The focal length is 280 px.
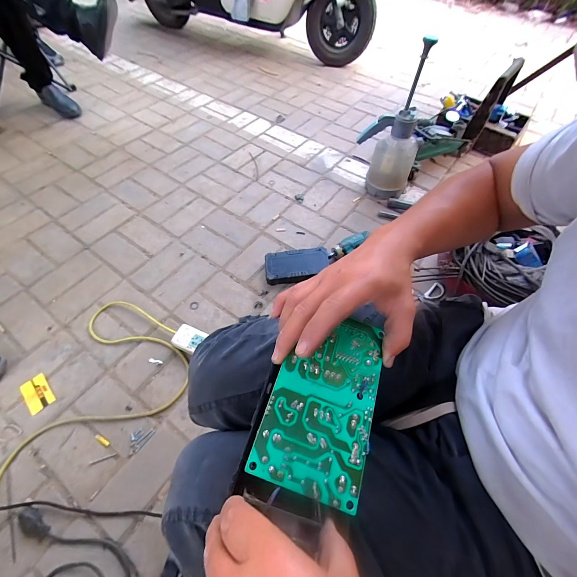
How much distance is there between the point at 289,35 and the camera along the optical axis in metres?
1.598

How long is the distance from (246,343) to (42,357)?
0.687 m

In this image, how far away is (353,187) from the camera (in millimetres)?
1100

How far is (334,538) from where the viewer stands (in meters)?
0.184

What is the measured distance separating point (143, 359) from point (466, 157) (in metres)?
1.494

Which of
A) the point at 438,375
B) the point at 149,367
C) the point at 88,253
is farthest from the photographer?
the point at 88,253

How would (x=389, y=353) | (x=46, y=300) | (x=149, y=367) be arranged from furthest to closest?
(x=46, y=300) → (x=149, y=367) → (x=389, y=353)

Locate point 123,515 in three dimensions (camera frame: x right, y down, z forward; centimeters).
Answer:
(-32.1, 44.1, 54.0)

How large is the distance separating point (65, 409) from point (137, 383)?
159 mm

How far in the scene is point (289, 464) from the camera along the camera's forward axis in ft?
0.681

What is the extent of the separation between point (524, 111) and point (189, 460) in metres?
2.392

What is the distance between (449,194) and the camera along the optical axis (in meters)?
0.331

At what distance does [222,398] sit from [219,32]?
2.206m

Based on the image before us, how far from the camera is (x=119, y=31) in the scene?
1.587 meters

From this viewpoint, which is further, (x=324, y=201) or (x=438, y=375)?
(x=324, y=201)

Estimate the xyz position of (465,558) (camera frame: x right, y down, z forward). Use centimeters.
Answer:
(16.4, 25.1, 25.8)

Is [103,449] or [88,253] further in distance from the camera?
[88,253]

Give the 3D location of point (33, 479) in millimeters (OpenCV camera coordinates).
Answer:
(-522, 391, 569)

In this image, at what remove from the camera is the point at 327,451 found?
0.705ft

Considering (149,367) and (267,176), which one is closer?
(149,367)

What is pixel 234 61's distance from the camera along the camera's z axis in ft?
5.230

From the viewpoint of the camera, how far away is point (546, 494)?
229 mm

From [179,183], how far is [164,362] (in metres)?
0.695
